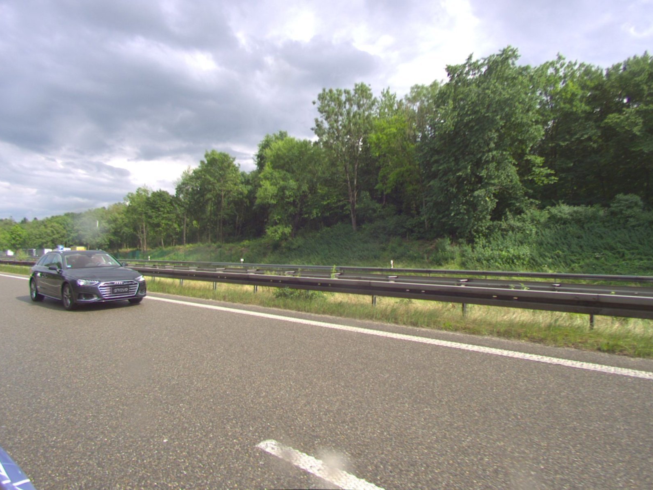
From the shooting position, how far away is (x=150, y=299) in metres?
11.8

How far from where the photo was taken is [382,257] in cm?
3772

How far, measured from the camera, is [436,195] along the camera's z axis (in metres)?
39.5

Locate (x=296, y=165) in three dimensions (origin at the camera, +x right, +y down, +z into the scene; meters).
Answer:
(-3.48, -8.86, 46.38)

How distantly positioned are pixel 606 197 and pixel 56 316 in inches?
1723

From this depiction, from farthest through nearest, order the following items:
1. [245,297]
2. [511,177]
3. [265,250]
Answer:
[265,250] > [511,177] > [245,297]

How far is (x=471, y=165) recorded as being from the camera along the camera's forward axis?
32633mm

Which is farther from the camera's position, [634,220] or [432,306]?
[634,220]

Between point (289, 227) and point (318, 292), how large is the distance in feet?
121

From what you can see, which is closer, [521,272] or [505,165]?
[521,272]

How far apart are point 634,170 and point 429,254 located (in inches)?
772

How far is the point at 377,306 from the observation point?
394 inches

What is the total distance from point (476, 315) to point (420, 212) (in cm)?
2889

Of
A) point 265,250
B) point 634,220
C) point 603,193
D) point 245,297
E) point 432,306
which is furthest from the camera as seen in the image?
point 265,250

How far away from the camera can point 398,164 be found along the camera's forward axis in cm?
4113

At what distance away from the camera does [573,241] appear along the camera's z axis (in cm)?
2913

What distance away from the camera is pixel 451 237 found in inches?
1434

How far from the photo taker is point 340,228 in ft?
149

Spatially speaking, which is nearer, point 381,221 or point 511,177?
point 511,177

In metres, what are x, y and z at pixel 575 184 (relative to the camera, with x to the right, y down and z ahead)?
(21.82, -5.14, 36.55)

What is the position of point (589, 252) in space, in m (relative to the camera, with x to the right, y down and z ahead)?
(17.52, 0.48, 27.78)

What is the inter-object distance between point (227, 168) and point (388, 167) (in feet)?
110

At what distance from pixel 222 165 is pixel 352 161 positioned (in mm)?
25523
